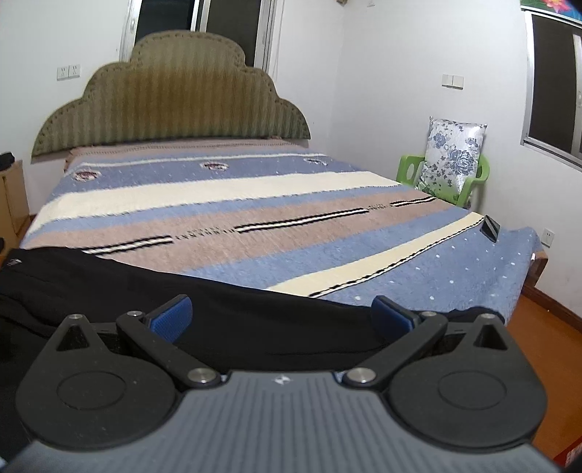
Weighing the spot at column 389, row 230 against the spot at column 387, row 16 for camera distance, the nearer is the spot at column 389, row 230.
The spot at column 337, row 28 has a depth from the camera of 2.00 m.
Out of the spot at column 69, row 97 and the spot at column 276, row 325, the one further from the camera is the spot at column 69, row 97.
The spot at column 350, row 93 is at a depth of 2.16 m.
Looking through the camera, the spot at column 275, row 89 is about 1.93 m away.
